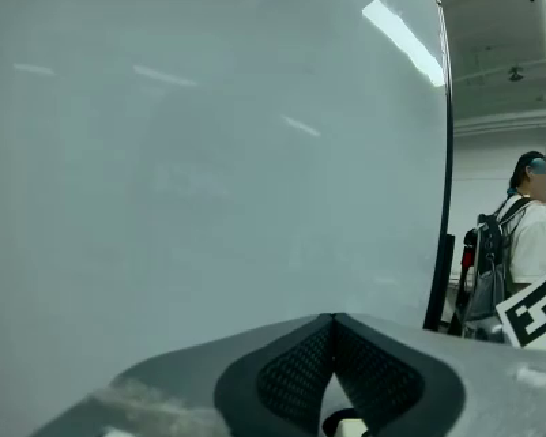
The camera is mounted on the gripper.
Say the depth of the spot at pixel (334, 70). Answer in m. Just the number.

0.135

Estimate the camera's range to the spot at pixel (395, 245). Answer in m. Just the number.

0.183

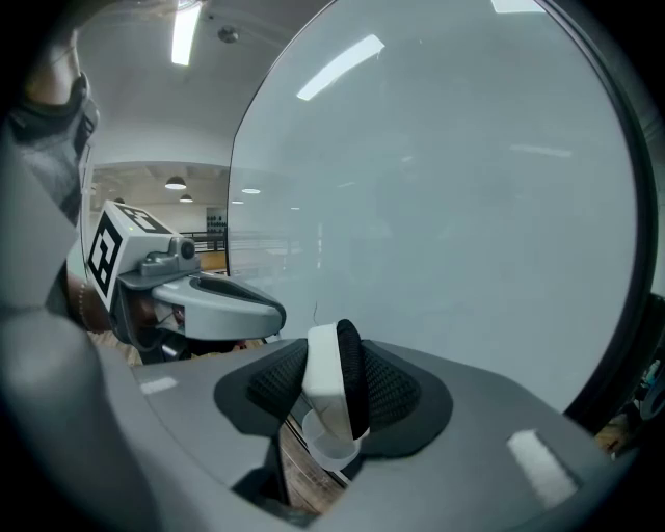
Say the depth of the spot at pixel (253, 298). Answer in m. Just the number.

0.126

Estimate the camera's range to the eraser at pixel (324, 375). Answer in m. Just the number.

0.087

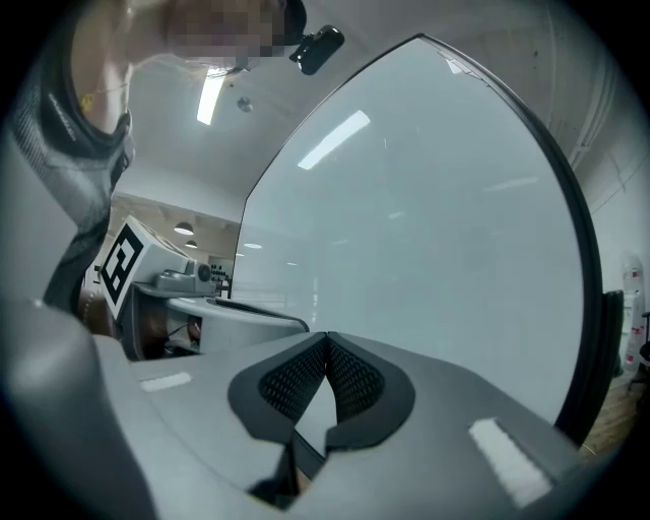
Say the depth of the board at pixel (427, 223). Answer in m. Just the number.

0.125

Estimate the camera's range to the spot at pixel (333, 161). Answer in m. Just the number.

0.253

